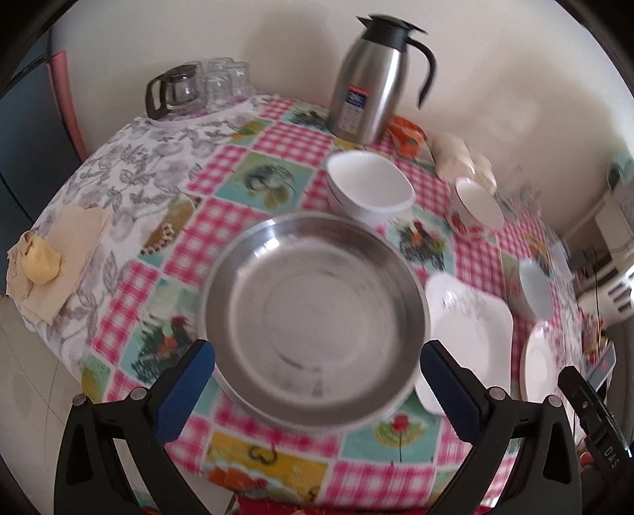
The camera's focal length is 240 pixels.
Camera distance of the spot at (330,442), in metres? around 0.197 m
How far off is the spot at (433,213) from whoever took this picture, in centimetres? around 37.8 cm
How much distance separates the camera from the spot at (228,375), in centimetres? around 19.0 cm
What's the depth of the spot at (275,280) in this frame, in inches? around 10.7 in
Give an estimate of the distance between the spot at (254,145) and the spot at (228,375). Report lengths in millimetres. around 367 mm
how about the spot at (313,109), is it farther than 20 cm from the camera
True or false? true
